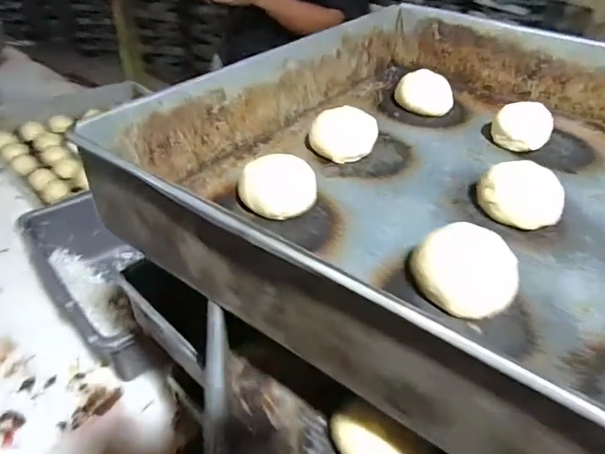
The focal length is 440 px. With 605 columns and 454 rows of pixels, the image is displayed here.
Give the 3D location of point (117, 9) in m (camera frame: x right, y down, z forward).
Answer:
(-0.992, -1.163, 2.384)

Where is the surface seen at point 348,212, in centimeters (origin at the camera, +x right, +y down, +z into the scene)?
(3.2, -1.0, 30.9)

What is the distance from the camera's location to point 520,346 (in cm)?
23.2

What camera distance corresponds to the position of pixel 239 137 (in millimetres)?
358

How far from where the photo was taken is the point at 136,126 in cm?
27.5

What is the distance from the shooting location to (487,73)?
0.479 metres

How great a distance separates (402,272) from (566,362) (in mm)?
95

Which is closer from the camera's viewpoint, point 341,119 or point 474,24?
point 341,119

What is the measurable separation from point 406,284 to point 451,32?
0.343 meters

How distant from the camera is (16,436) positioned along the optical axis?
54.9 cm

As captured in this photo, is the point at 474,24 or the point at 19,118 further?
the point at 19,118

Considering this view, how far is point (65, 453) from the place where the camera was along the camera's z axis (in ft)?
1.765

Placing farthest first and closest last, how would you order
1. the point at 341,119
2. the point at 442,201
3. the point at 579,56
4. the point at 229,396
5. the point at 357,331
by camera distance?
the point at 579,56 → the point at 341,119 → the point at 442,201 → the point at 229,396 → the point at 357,331

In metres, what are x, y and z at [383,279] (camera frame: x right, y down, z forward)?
(0.048, 0.031, 0.262)

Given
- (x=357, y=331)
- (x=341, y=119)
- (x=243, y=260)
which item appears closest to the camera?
(x=357, y=331)

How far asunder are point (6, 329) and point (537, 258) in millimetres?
698

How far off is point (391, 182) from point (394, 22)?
0.817 feet

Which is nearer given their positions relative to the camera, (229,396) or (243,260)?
(243,260)

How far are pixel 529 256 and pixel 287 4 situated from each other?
1.079 metres

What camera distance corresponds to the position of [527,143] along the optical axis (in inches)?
15.08

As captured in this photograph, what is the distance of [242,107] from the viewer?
34.7 centimetres

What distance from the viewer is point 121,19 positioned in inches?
97.59

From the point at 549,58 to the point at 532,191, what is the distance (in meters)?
0.214
